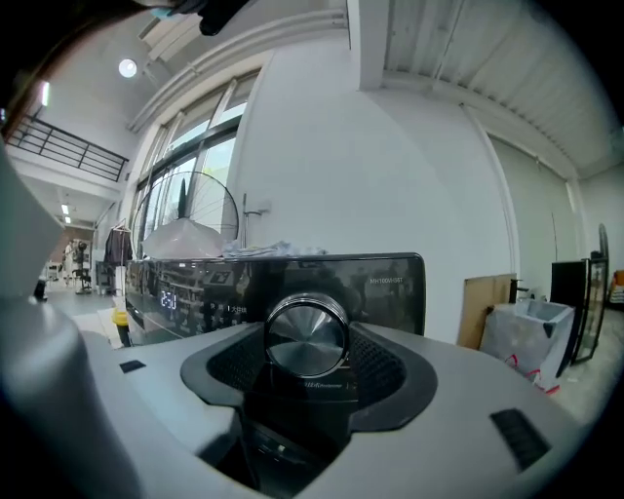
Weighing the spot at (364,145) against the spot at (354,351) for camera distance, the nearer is the spot at (354,351).
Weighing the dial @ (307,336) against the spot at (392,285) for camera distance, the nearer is the dial @ (307,336).
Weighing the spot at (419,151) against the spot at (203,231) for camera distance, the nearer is the spot at (203,231).
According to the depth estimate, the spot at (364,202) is 0.846 meters from the camera.
